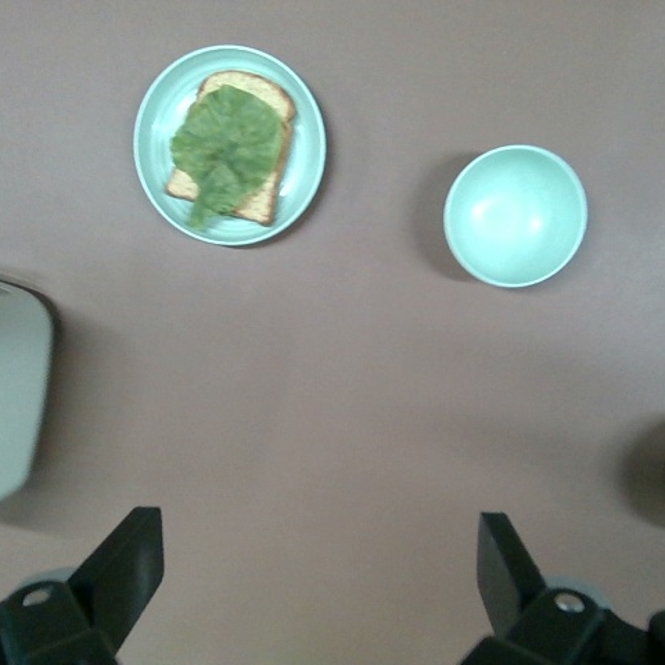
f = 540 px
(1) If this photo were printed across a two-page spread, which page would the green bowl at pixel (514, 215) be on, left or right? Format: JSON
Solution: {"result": "right"}
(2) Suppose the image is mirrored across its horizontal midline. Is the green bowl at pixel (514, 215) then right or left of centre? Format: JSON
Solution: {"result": "right"}
